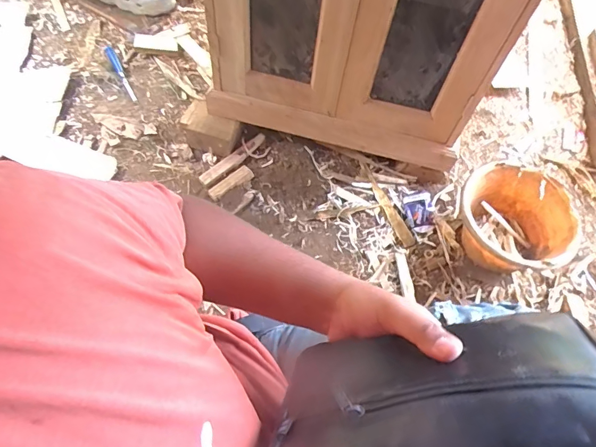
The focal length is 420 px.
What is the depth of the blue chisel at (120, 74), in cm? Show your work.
Endpoints: (106, 46), (137, 102)
Physical span ≈ 18.8 cm
Span in the image = √((137 - 106)² + (102 - 46)²) = 64 px
Depth = focal length · physical span / span in the image = 420 · 18.8 / 64 = 123.4 cm
